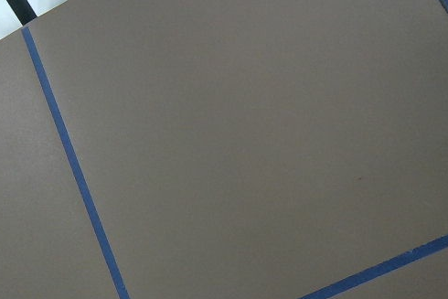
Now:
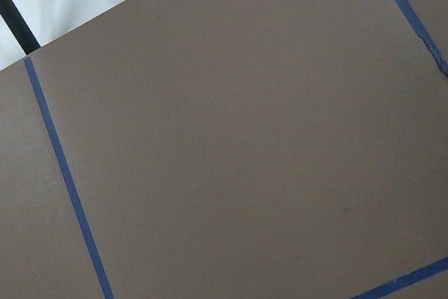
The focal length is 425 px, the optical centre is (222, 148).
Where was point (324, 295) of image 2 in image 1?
[337, 267]
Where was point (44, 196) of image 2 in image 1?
[45, 169]
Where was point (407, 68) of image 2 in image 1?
[424, 31]
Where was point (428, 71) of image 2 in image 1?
[446, 34]
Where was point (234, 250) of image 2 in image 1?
[244, 222]
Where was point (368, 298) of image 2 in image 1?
[384, 269]
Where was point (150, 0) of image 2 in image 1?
out of view
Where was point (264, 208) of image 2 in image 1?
[275, 178]
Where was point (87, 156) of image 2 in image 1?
[89, 128]
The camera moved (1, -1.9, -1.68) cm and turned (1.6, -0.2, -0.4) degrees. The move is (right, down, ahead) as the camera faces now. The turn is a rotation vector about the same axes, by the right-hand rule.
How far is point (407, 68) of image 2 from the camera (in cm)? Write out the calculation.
Match in image 1: (424, 31)
Lens distortion: small
Without the rotation = (424, 31) rotated by (-1.6, 0.2, 0.4) degrees = (425, 45)
Shift in y = 45 - 68 = -23 px
Pixels from centre = 45 - 148 = -103 px
Depth = (focal length * move down - pixels from centre * move ahead) / shift = (425 * (-1.9) - (-103) * (-1.68)) / (-23) = (-807.5 - 173.04) / (-23) = -980.54 / (-23) = 42.6 cm
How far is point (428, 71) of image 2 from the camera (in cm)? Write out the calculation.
Match in image 1: (446, 34)
Lens distortion: small
Without the rotation = (446, 34) rotated by (-1.6, 0.2, 0.4) degrees = (447, 48)
Shift in y = 48 - 71 = -23 px
Pixels from centre = 48 - 148 = -100 px
Depth = (focal length * move down - pixels from centre * move ahead) / shift = (425 * (-1.9) - (-100) * (-1.68)) / (-23) = (-807.5 - 168) / (-23) = -975.5 / (-23) = 42.4 cm
